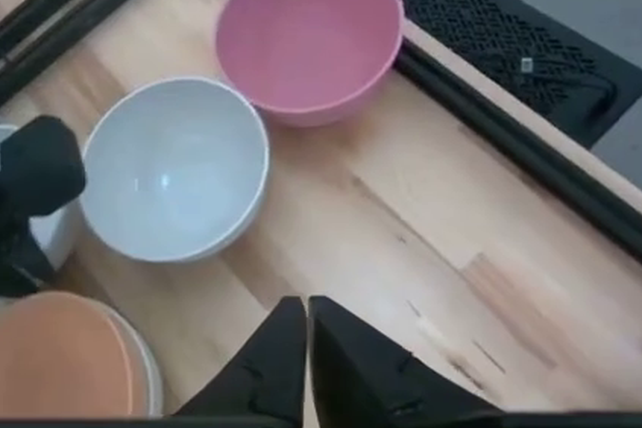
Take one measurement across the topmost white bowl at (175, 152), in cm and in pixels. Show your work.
Physical size ≈ 14.5 cm
Edge pixels: (174, 79), (174, 260)
Apparent size = 260 − 79 = 181 px
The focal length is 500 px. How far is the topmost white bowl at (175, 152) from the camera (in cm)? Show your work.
Depth = focal length × physical size / apparent size = 500 × 14.5 / 181 = 40.1 cm
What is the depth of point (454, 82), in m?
0.404
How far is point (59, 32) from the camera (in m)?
0.517
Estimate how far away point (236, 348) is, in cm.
39.5
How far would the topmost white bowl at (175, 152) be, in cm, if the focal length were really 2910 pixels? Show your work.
Depth = focal length × physical size / apparent size = 2910 × 14.5 / 181 = 233.1 cm
